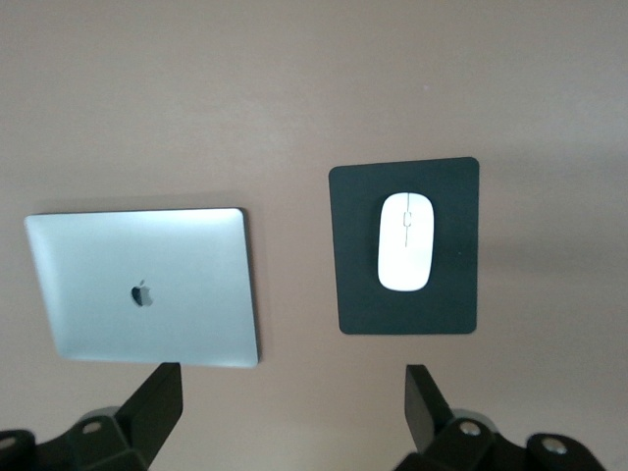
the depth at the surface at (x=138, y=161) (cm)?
46.4
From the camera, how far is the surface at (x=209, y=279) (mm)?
477
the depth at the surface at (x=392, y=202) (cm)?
40.9
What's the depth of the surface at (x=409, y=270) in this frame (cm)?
42.1
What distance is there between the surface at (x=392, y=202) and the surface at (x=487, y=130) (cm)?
12.5
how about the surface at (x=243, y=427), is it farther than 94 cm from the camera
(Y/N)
N
